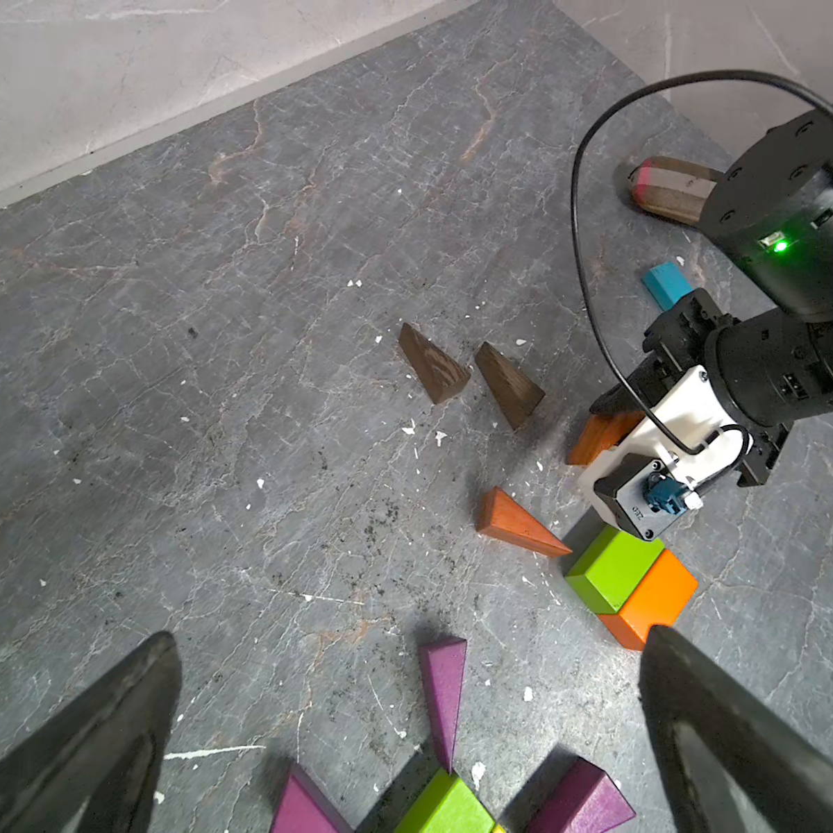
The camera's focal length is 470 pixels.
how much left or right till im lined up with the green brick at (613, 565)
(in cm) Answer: About 13.6cm right.
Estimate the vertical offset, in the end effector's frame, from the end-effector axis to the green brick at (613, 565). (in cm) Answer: Shift 14.4cm down.
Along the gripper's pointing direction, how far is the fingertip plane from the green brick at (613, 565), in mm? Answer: Close to 166mm.
